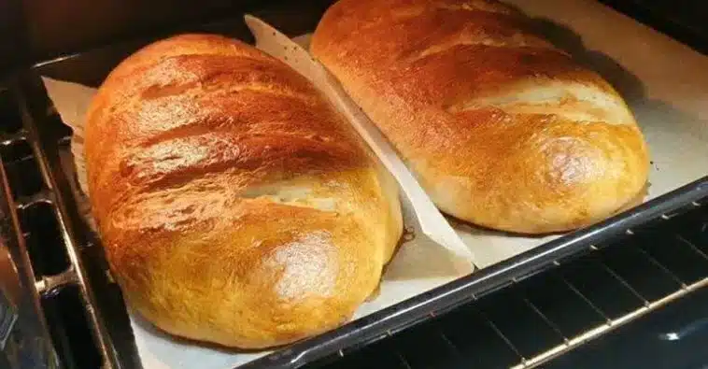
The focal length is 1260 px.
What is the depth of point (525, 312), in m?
0.954
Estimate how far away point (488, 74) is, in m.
1.037
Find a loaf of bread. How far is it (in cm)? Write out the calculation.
Pixel: (233, 194)
Opposite edges: (113, 71), (351, 315)
Size in the image = √((351 − 113)² + (315 − 71)²) = 341 px
Actual size ≈ 25.0 cm
Depth = focal length × actual size / size in the image = 1260 × 25.0 / 341 = 92.4 cm
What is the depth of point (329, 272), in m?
0.884
